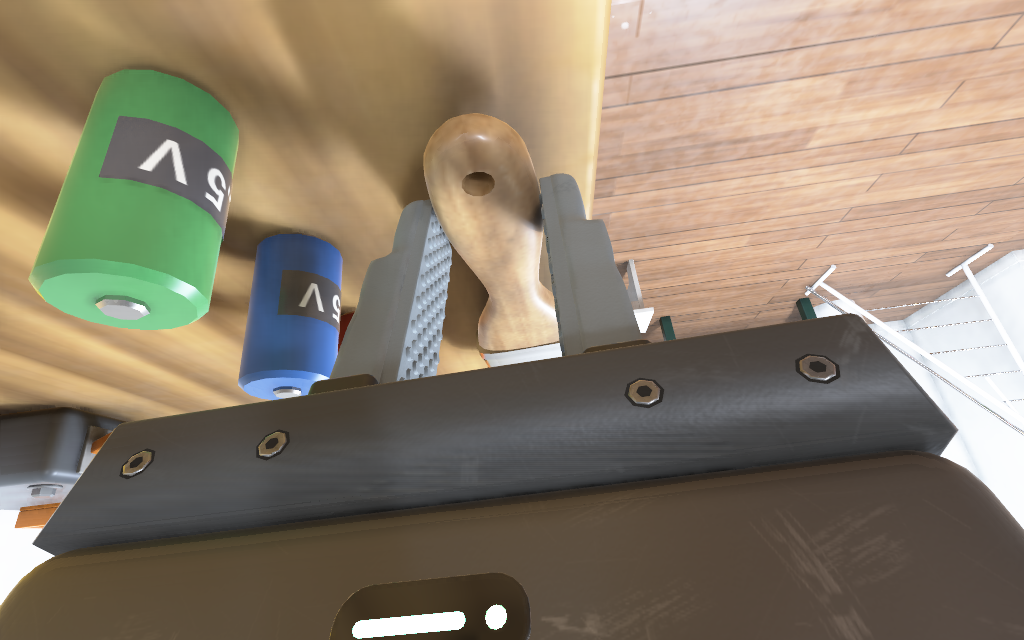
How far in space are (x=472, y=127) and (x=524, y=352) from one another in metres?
0.134

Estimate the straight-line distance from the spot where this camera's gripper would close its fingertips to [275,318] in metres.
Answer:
0.084

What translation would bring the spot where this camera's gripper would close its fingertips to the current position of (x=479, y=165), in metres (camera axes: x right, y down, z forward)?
(-0.002, -0.006, -0.032)

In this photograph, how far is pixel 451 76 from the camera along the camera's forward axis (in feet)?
0.423

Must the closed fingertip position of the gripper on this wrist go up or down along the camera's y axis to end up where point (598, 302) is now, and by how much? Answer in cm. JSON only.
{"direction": "down", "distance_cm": 2.9}

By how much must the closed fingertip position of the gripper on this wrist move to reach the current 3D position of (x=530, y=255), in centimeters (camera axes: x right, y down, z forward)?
(1.2, 1.1, 0.9)

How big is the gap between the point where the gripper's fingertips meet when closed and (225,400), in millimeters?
304

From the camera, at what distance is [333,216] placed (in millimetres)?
177

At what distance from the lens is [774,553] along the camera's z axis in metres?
0.044

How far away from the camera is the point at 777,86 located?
47.96 inches

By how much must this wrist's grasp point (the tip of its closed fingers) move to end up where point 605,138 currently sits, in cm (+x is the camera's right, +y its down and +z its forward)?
(26.3, -46.8, 117.1)

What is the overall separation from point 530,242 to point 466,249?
0.066ft

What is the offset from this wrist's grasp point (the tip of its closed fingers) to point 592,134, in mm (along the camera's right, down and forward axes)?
(32, -27, 4)

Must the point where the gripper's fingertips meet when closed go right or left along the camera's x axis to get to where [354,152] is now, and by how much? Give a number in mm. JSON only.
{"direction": "left", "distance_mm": 43}

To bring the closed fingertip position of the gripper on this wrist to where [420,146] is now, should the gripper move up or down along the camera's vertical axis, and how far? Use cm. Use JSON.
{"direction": "up", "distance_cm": 2.2}

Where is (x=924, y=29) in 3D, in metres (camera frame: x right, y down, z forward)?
(0.956, -0.673, 1.112)

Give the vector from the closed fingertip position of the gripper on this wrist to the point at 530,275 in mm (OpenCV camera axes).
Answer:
(12, 16, 21)

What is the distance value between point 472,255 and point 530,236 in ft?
0.065

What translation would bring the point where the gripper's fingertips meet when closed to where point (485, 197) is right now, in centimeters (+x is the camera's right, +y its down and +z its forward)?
(-0.1, 0.0, -2.2)

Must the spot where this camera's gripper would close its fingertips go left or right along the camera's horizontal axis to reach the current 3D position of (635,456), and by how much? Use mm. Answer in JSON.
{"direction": "right", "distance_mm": 20}
